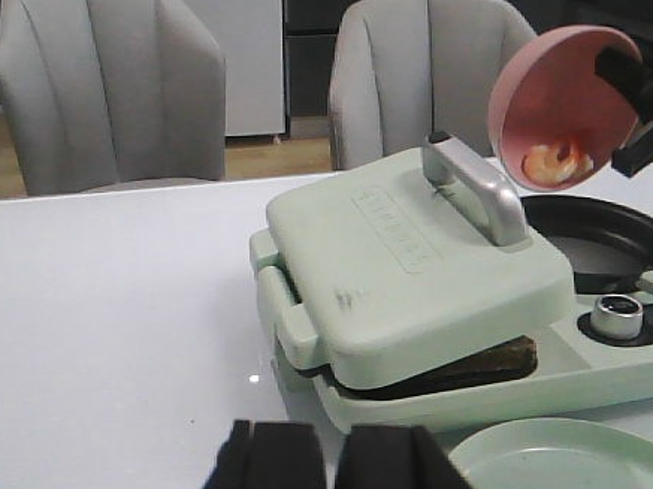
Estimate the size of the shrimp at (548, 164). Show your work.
Real span ≈ 5.7 cm
Edges: (523, 169), (589, 156)
Span in pixels = √((589 − 523)² + (169 − 156)²) = 67 px
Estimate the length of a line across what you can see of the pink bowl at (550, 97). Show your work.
Real span ≈ 11.5 cm
Edges: (489, 104), (634, 111)
Span in pixels = √((634 − 489)² + (111 − 104)²) = 145 px
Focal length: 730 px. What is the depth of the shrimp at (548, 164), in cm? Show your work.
Depth = focal length × real span ÷ span in pixels = 730 × 5.7 ÷ 67 = 62.1 cm
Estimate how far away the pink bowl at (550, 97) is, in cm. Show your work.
Depth = focal length × real span ÷ span in pixels = 730 × 11.5 ÷ 145 = 57.9 cm
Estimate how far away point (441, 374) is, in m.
0.47
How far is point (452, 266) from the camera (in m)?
0.47
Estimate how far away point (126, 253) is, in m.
0.76
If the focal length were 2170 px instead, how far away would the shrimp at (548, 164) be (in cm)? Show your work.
Depth = focal length × real span ÷ span in pixels = 2170 × 5.7 ÷ 67 = 184.6 cm
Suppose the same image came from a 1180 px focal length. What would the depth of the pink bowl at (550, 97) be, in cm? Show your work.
Depth = focal length × real span ÷ span in pixels = 1180 × 11.5 ÷ 145 = 93.6 cm
